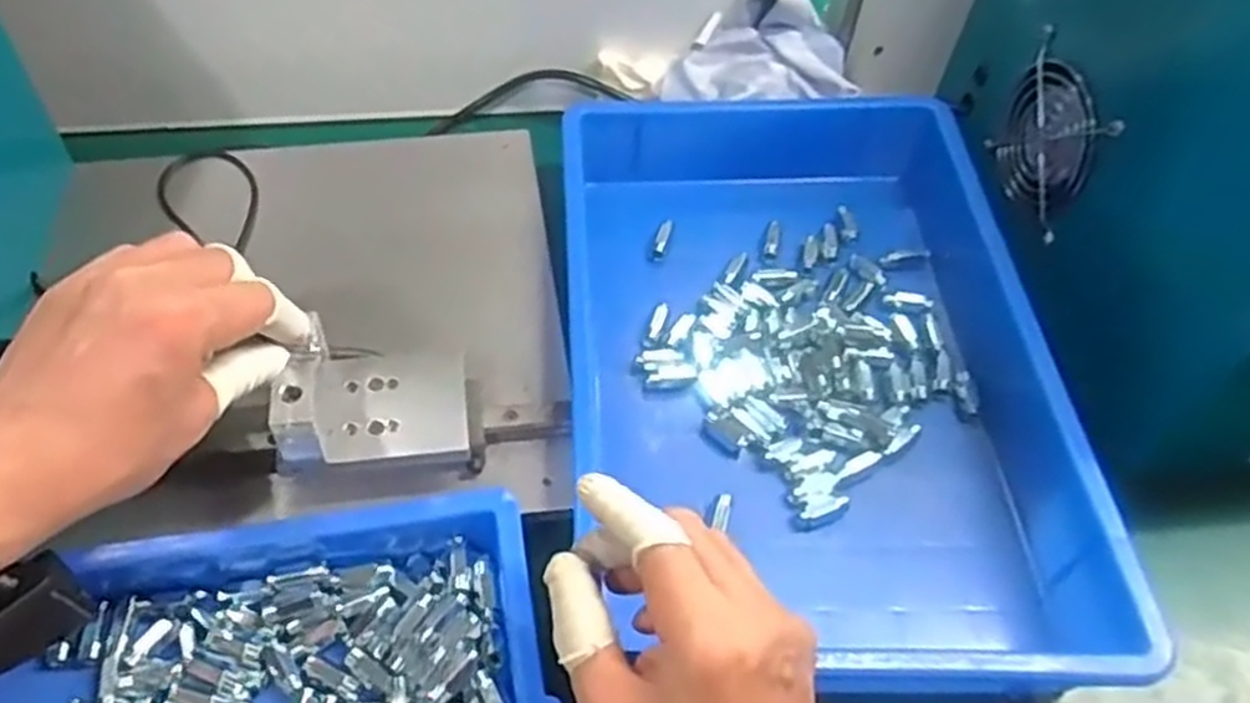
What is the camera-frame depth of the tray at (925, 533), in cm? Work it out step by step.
Edges: (572, 468), (1102, 468)
Real span across the view ≈ 29.3 cm
Span in pixels = 1102 − 572 = 530 px
Focal length ≈ 930 px
Distance from the camera = focal length × real span ÷ span in pixels = 930 × 29.3 ÷ 530 = 51.4 cm
